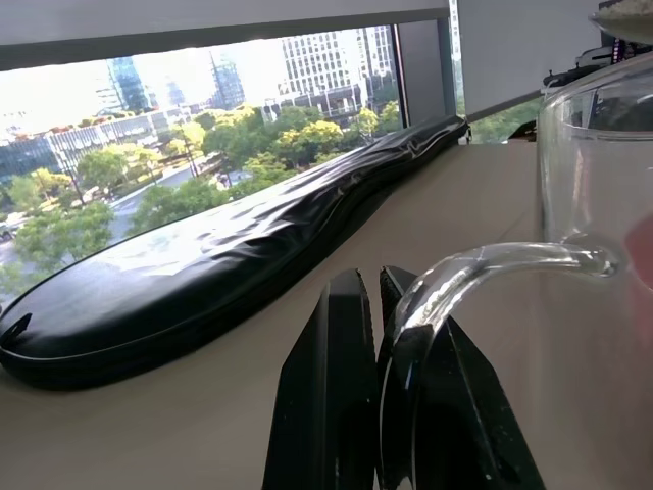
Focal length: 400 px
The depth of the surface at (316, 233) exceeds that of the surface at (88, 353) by 4.4 inches.
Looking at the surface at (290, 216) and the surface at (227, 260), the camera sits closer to the surface at (227, 260).
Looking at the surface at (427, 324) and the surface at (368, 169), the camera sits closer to the surface at (427, 324).
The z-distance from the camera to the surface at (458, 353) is 2.7 inches.
